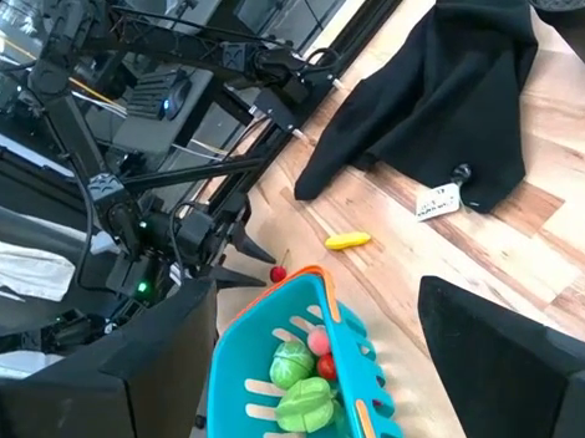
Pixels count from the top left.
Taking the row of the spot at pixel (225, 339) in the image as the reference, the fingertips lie above it.
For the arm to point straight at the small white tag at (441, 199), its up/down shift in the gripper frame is 2.8 in down.
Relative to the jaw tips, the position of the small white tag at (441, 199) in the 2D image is higher.
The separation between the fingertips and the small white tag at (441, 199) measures 14.4 in.
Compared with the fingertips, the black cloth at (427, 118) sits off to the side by 6.1 in right.
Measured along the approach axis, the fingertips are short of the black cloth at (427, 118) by 15.2 in.
